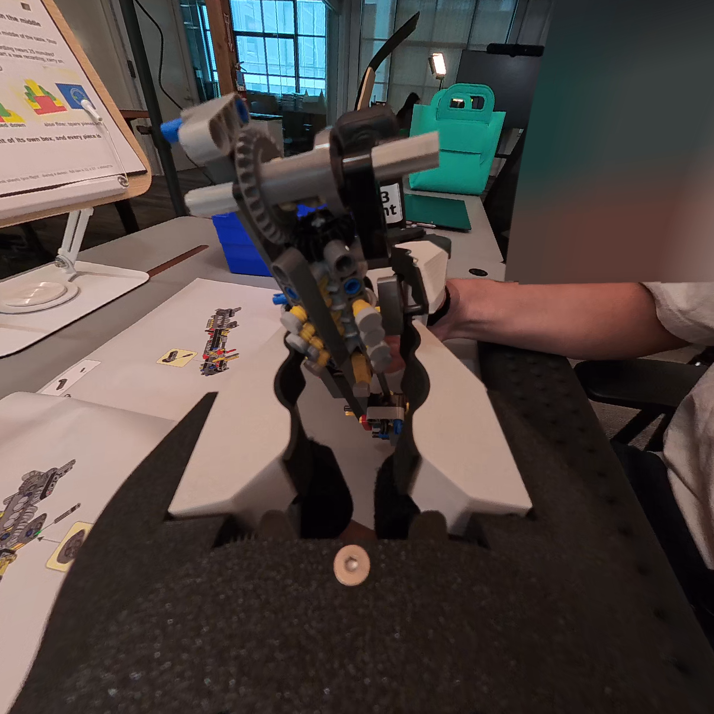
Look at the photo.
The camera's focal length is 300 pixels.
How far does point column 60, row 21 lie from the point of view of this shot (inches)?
13.5 in
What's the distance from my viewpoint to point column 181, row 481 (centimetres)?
6.7 cm
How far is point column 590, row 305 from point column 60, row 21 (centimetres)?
67.5 cm
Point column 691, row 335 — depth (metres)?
0.298 m
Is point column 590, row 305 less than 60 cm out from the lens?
yes
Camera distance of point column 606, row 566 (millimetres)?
53 mm
